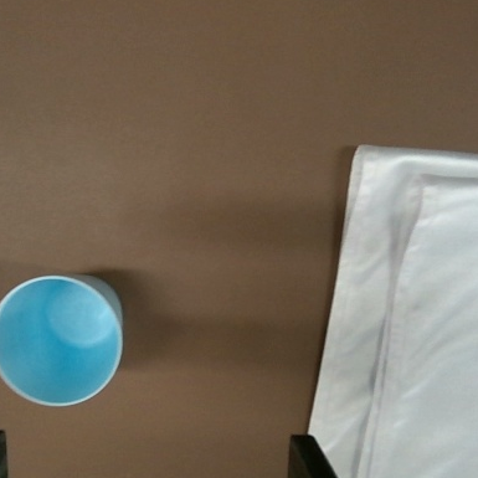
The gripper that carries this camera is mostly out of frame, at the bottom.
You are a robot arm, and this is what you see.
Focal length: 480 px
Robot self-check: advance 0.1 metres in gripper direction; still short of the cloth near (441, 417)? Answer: Yep.
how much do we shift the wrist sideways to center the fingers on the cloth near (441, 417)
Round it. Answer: Approximately 21 centimetres to the right.
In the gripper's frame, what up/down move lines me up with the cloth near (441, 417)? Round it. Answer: The gripper should go 6 centimetres down.
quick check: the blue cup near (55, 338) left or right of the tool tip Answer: Looks like left.
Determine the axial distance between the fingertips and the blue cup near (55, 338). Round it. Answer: About 19 centimetres, forward only.
